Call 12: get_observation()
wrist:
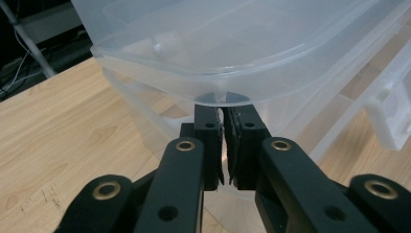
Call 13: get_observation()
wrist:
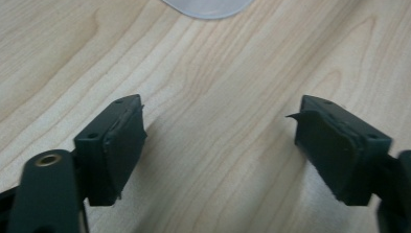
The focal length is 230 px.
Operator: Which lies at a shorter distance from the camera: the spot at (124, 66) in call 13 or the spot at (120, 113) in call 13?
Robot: spot at (120, 113) in call 13
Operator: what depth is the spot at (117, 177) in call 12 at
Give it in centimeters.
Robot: 6.4
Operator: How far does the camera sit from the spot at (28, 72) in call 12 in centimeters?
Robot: 154.2
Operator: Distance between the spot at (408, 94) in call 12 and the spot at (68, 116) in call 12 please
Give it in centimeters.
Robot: 37.9
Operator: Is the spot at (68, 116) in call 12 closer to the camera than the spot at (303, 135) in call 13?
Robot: nope
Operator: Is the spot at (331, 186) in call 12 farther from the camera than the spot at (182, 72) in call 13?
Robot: nope
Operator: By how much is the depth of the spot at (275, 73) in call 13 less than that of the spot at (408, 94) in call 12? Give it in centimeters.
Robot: 7.8
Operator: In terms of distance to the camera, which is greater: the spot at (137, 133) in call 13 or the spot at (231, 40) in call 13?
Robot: spot at (231, 40) in call 13
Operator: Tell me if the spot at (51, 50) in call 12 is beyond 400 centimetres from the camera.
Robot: nope
